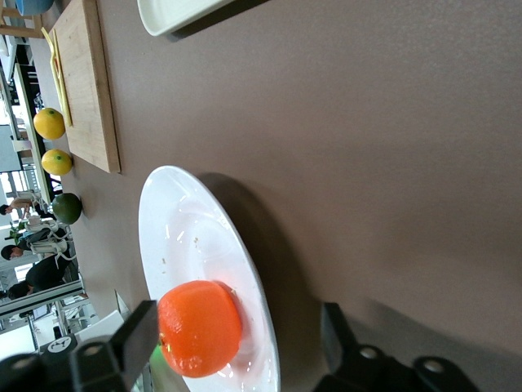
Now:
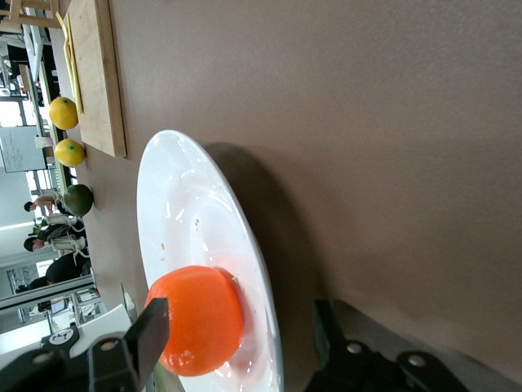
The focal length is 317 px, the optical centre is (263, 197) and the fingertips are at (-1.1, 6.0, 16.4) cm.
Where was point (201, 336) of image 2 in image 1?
[207, 343]
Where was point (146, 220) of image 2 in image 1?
[147, 239]
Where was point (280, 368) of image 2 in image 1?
[277, 367]
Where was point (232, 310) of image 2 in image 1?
[232, 319]
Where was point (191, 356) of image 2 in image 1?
[199, 360]
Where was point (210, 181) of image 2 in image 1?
[207, 207]
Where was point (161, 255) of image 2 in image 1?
[162, 268]
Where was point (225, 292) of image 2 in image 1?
[225, 304]
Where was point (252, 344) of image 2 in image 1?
[251, 347]
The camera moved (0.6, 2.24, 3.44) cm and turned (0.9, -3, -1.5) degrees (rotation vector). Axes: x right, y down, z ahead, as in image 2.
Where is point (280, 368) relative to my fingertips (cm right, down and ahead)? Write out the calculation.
Match in image 1: (277, 367)
Lens distortion: small
Without the rotation = (277, 367) rotated by (-0.9, 3, 1.5) degrees = (289, 375)
Parallax in x = 289 - 280 = 9 px, too small to triangulate
Depth ≈ 14.8 cm
Right of the camera = (x - centre x) * depth / focal length = (280 - 263) * 14.8 / 317 = 0.8 cm
Down from the camera = (y - centre y) * depth / focal length = (368 - 197) * 14.8 / 317 = 8.0 cm
Offset = (right, down, depth) - fingertips = (0.8, 8.0, 14.8) - (-1.1, 6.0, 16.4) = (1.9, 2.0, -1.6) cm
Would the fingertips close on that exact spot? no
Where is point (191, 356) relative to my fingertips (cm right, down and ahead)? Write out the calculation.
Match in image 1: (199, 360)
Lens distortion: small
Without the rotation = (199, 360) rotated by (-0.9, 3, 1.5) degrees = (211, 363)
Parallax in x = 211 - 191 = 20 px
Pixels from centre = 211 - 263 = -52 px
Depth = (focal length * move right - pixels from centre * move ahead) / parallax = (317 * 0.6 - (-52) * 3.44) / 20 = (190.2 - (-178.88)) / 20 = 369.08 / 20 = 18.5 cm
Right of the camera = (x - centre x) * depth / focal length = (191 - 263) * 18.5 / 317 = -4.2 cm
Down from the camera = (y - centre y) * depth / focal length = (356 - 197) * 18.5 / 317 = 9.3 cm
Offset = (right, down, depth) - fingertips = (-4.2, 9.3, 18.5) - (-1.1, 6.0, 16.4) = (-3.1, 3.3, 2.1) cm
Would the fingertips close on that exact spot? no
